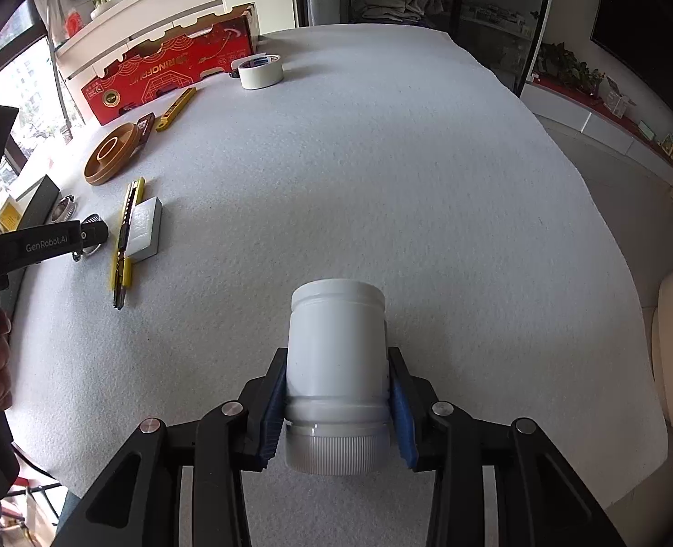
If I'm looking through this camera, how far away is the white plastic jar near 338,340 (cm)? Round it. 9 cm
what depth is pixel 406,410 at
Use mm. 77 mm
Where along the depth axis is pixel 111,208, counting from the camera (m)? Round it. 0.19 m
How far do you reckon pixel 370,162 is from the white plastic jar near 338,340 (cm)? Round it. 15 cm
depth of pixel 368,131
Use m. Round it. 0.21 m
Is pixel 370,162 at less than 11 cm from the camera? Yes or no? no
